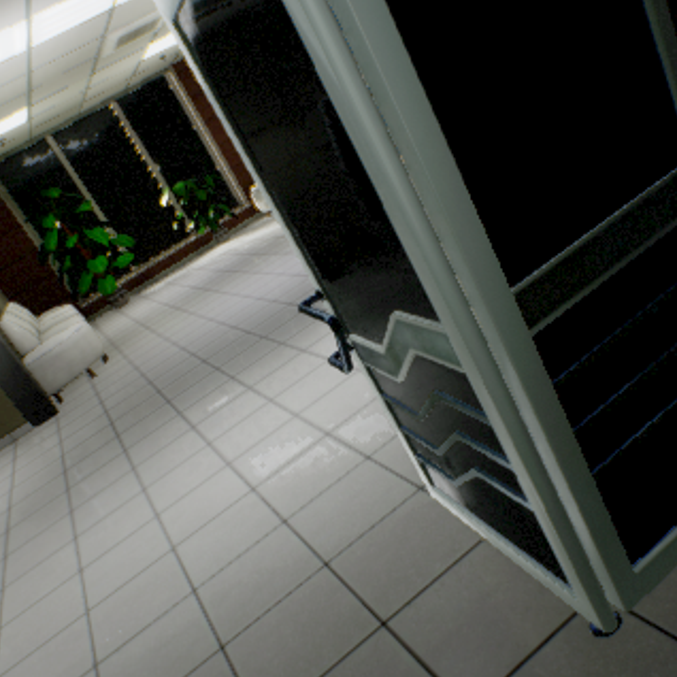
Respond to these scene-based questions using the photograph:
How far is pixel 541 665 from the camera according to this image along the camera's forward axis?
177 centimetres

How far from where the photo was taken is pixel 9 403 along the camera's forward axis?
746cm

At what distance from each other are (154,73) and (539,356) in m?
13.6

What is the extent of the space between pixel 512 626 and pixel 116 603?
6.85 feet

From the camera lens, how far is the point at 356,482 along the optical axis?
10.2 ft

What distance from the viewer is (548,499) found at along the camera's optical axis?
1599 millimetres

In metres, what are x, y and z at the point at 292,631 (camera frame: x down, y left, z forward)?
(1.07, 0.16, 2.40)

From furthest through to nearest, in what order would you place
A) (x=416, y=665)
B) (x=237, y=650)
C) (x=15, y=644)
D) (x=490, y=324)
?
(x=15, y=644)
(x=237, y=650)
(x=416, y=665)
(x=490, y=324)

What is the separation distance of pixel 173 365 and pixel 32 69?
4.09 meters

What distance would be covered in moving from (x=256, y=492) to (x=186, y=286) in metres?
8.22

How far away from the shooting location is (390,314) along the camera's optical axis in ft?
6.15

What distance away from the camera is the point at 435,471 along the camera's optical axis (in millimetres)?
2414

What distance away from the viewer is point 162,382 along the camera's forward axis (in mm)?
6544

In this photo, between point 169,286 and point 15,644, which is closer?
point 15,644

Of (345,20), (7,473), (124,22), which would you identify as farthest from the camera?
(124,22)

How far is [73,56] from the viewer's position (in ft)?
28.8

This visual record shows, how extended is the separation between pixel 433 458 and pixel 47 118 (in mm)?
11468

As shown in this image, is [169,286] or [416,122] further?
[169,286]

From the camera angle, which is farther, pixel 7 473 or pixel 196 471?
pixel 7 473

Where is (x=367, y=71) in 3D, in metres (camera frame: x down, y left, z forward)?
(-0.51, -0.06, 1.37)

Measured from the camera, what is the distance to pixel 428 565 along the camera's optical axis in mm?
2350

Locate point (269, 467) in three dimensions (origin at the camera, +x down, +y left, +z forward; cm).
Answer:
(72, 38, 371)

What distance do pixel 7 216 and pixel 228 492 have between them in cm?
1110
